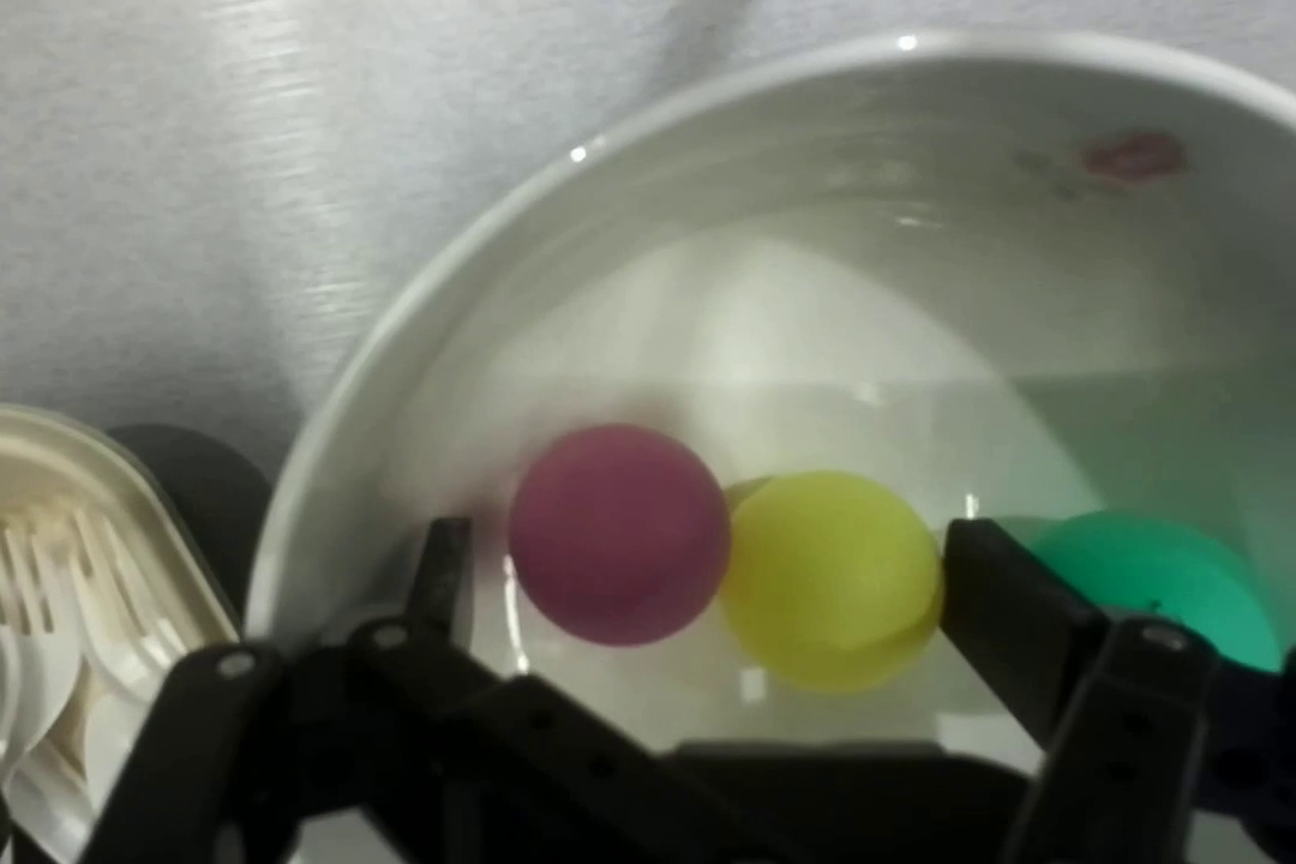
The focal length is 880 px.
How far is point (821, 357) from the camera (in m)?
0.169
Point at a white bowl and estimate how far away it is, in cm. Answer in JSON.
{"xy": [856, 271], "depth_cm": 16.2}
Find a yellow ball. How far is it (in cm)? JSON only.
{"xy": [834, 577], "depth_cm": 14.9}
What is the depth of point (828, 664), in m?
0.151
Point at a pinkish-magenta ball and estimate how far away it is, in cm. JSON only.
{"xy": [621, 520], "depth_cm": 15.3}
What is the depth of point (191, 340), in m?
0.182
